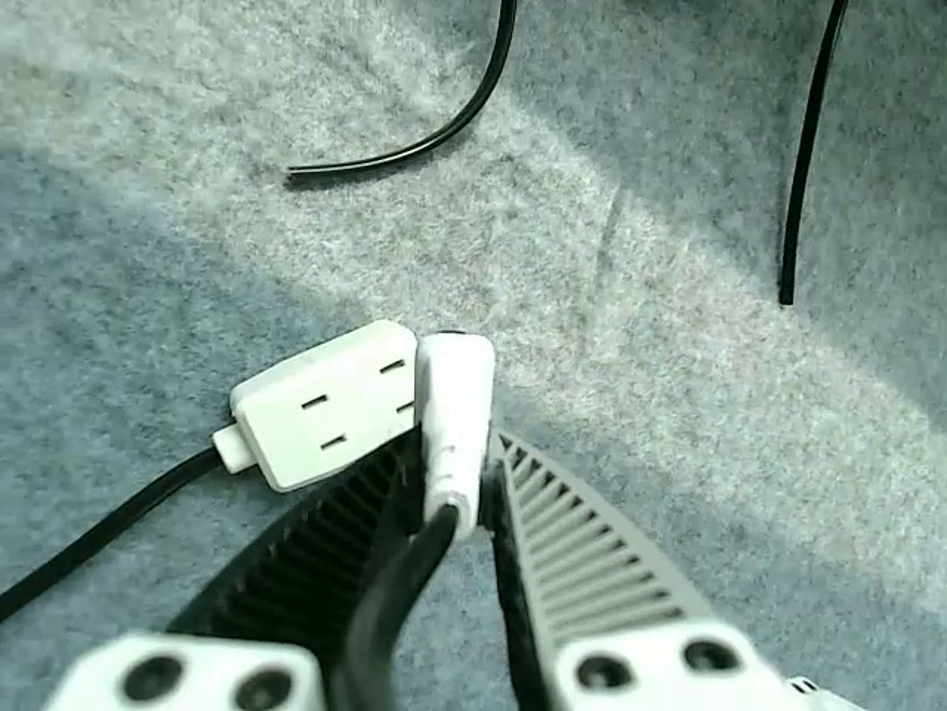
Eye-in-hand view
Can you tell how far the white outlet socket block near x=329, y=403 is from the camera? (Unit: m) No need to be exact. about 0.17 m
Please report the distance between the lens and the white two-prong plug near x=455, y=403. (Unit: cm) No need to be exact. about 12 cm
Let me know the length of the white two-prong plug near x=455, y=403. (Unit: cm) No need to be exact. about 3 cm
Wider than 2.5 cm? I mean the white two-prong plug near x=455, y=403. no
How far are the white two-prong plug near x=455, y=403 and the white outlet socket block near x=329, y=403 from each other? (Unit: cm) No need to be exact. about 6 cm
